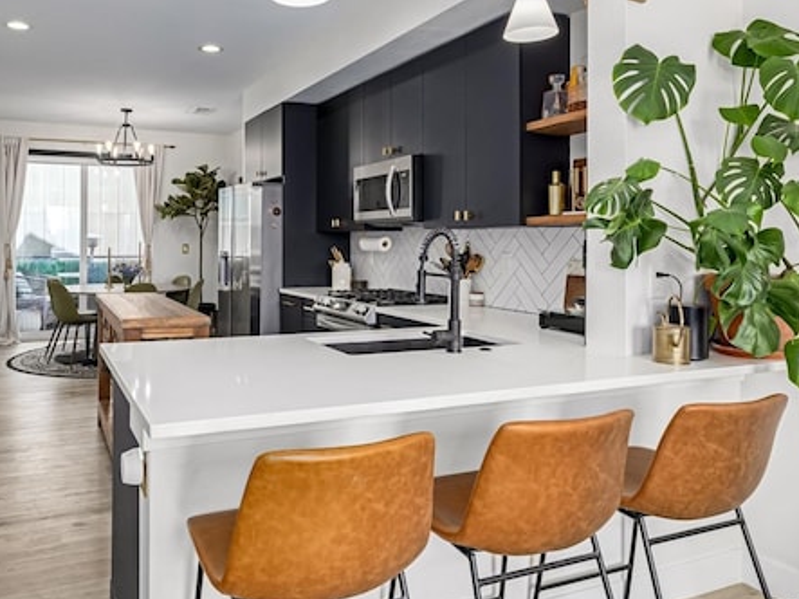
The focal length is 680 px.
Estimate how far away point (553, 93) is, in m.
2.908
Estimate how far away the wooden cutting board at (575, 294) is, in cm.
301.6
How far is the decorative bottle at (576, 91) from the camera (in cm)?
271.5
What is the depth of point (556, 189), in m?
2.959
